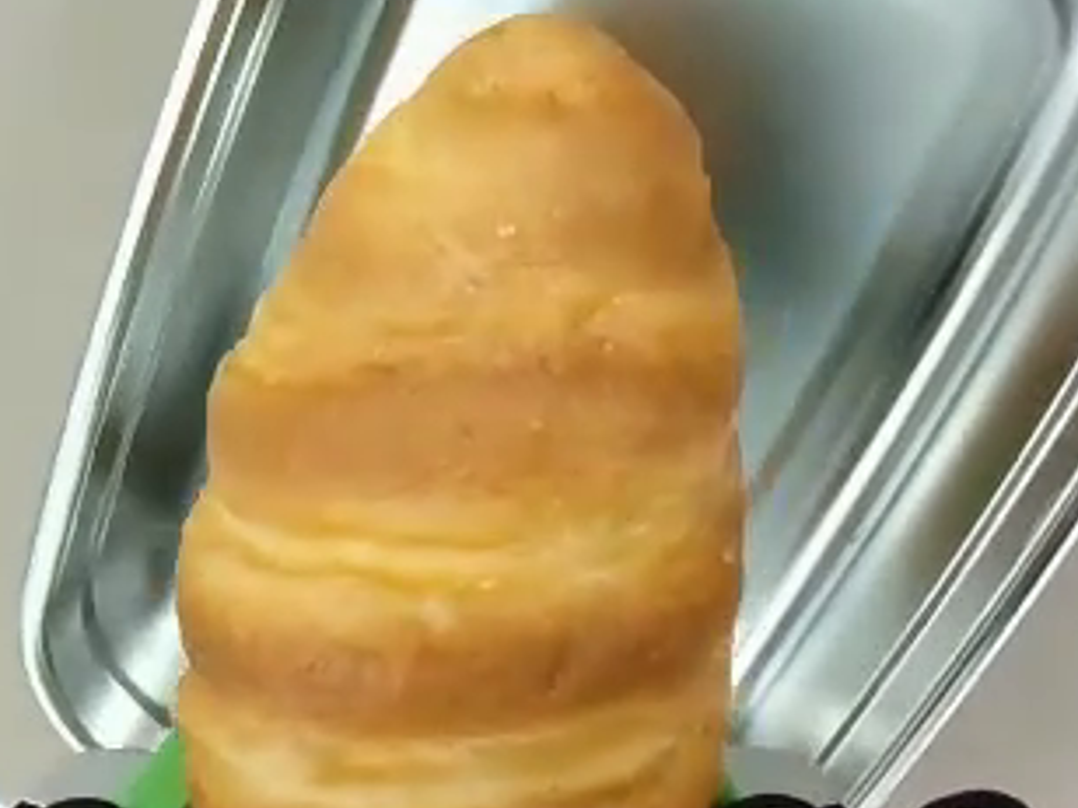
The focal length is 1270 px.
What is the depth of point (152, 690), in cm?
20.1
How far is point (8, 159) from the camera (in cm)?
22.2
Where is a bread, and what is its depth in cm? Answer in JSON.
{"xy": [463, 543], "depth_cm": 9.5}
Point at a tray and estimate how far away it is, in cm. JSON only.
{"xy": [974, 54], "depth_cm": 17.8}
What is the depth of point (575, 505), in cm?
9.5
